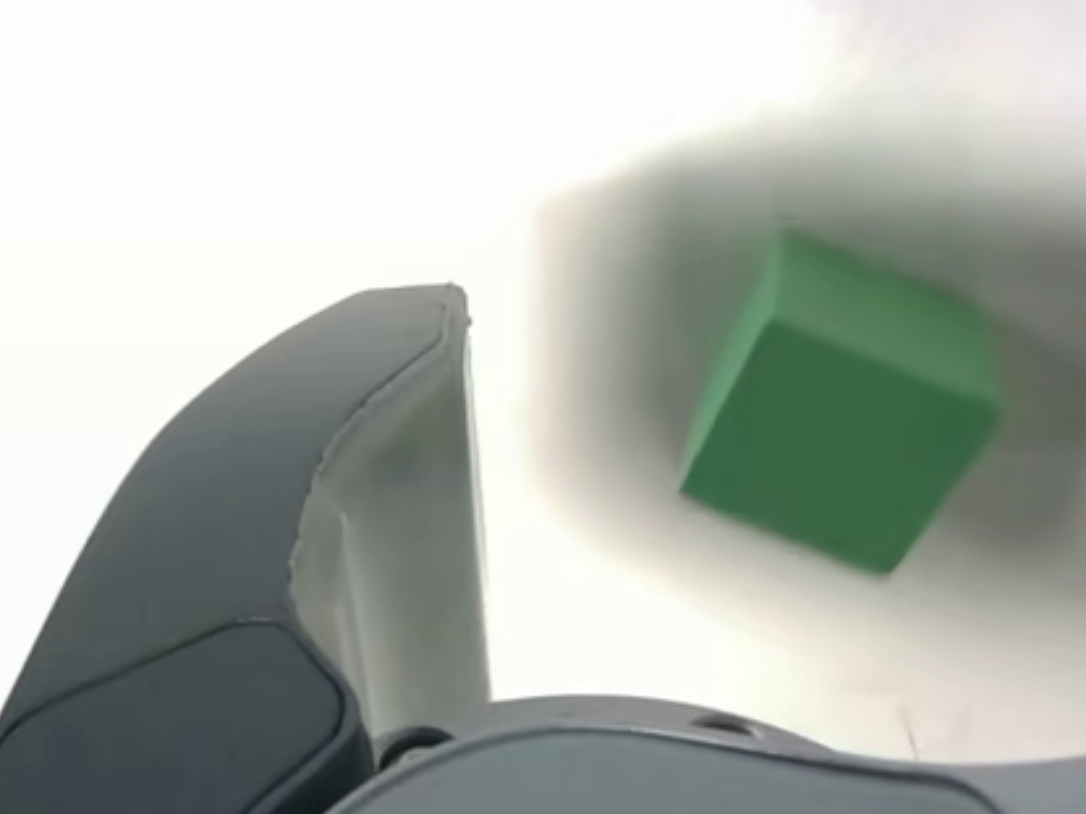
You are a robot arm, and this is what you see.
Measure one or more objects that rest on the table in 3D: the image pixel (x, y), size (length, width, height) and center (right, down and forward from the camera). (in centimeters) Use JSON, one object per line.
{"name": "green cube", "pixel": [846, 399], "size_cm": [4.2, 3.8, 4.0], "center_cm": [5.2, -0.4, 19.1]}

